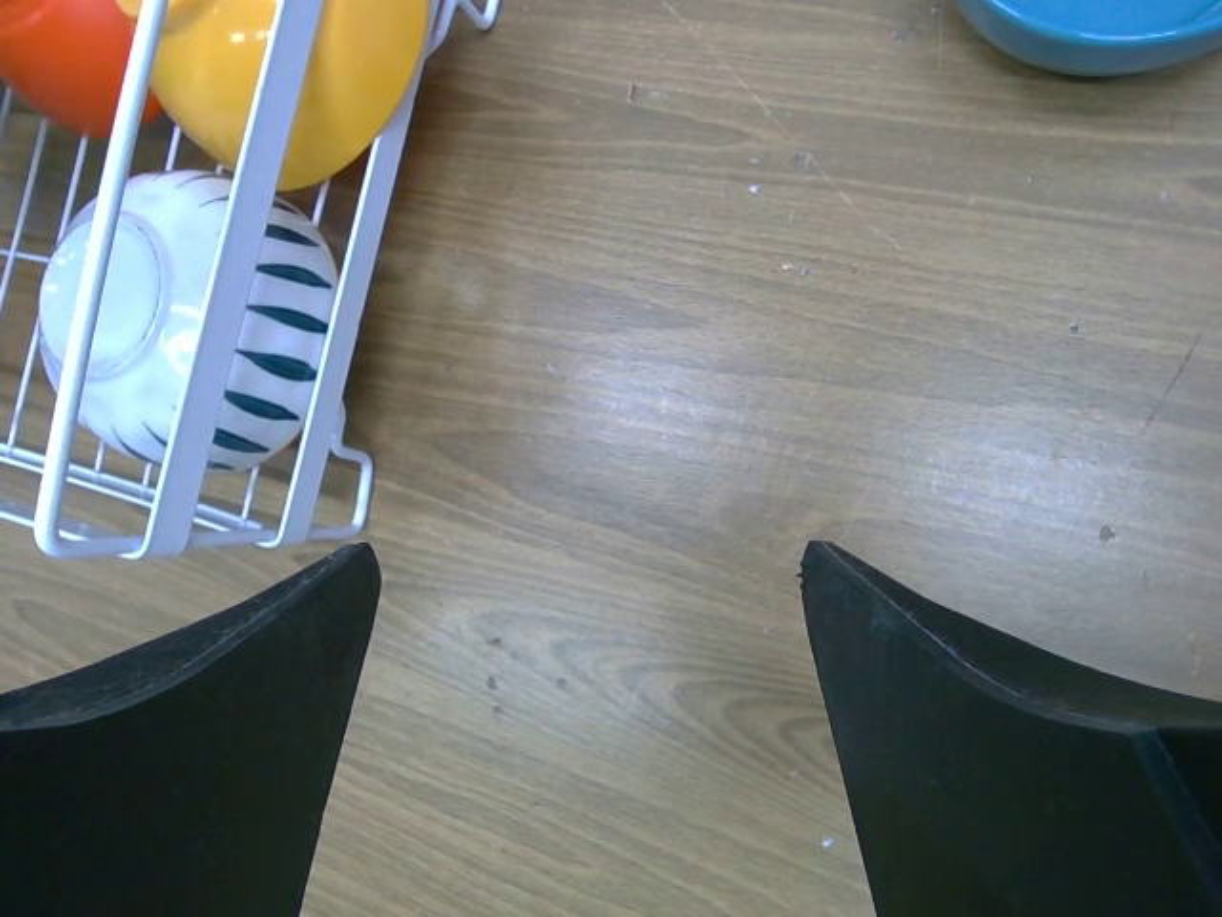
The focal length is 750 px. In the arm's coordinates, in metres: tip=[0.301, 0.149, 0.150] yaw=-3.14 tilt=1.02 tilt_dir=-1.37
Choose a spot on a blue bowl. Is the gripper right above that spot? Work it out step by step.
Blue bowl: pixel (1066, 37)
Spot straight below the gripper: (710, 554)
Gap right in the picture ≈ 0.116 m
Gap up in the picture ≈ 0.148 m
Picture right, in the arm's axes = (cos(yaw), sin(yaw)) = (cos(-3.14), sin(-3.14)) = (-1.000, -0.002)
Picture up, in the arm's axes = (-sin(yaw), cos(yaw)) = (0.002, -1.000)
Move = gap right × picture right + gap up × picture up = 0.116 × (-1.000, -0.002) + 0.148 × (0.002, -1.000) = (-0.116, -0.148) m
Target = tip + move = (0.301, 0.149) + (-0.116, -0.148) = (0.185, 0.001) m
Distance to move = √((-0.116)² + (-0.148)²) = 0.188 m
Lined up (within 0.02 m)? 0.188 ≥ 0.02, so no
